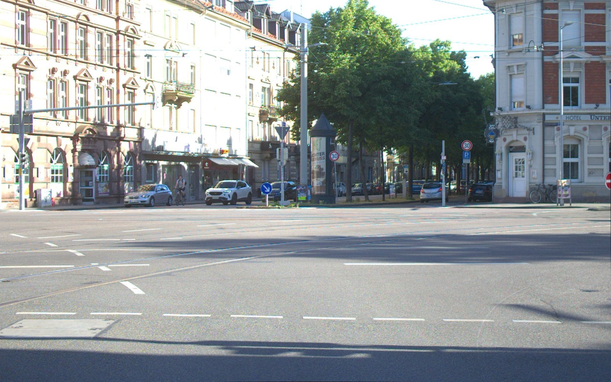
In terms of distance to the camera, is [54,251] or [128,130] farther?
[128,130]

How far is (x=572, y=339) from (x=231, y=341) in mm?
3132

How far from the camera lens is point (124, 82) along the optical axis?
73.2 meters

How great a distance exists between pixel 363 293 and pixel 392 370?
4.96 metres

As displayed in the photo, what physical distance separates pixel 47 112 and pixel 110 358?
5653 cm

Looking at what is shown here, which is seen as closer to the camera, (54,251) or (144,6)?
(54,251)

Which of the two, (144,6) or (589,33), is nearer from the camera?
(589,33)

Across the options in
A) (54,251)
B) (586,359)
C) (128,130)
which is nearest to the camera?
(586,359)

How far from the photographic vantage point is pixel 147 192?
66.0 metres

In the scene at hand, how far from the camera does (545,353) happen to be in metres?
9.16

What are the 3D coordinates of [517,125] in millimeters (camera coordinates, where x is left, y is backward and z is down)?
(-11626, -59129, -3291)

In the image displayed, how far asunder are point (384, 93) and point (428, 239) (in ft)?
155

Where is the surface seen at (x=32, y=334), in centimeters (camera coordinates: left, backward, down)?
(234, -943, 127)

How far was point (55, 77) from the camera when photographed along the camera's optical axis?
211ft

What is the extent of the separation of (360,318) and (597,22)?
163 ft

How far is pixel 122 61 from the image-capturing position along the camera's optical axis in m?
73.0

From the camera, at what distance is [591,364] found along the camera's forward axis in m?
8.78

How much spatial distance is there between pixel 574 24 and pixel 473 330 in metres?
49.9

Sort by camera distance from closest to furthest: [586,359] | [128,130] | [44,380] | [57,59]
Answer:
[44,380] < [586,359] < [57,59] < [128,130]

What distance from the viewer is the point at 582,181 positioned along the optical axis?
189 ft

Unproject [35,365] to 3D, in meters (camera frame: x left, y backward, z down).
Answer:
(2.00, -8.14, 1.32)

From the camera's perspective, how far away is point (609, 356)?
9061 mm

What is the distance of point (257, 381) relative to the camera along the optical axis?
25.6ft
